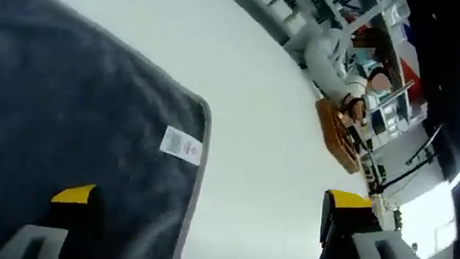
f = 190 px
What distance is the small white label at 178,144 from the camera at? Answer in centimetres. about 21.8 centimetres
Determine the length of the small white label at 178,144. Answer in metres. about 0.050 metres
